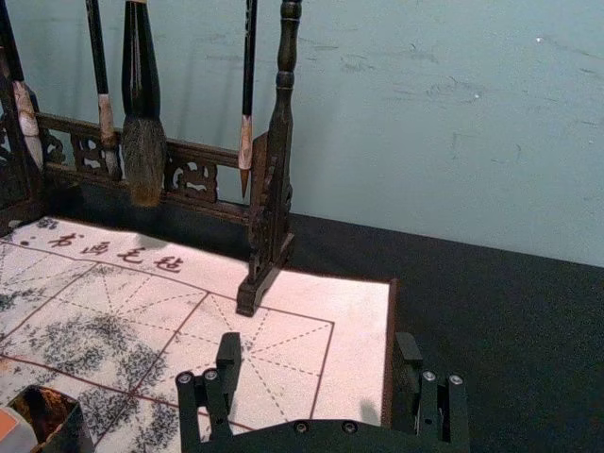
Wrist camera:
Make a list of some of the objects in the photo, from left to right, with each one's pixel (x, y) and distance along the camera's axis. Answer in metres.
1. calligraphy brush: [28, 125]; 0.312 m
2. white calligraphy felt mat: [107, 320]; 0.257 m
3. calligraphy brush: [109, 145]; 0.296 m
4. calligraphy brush: [143, 138]; 0.267 m
5. dark wooden brush rack: [191, 173]; 0.299 m
6. calligraphy brush: [244, 161]; 0.264 m

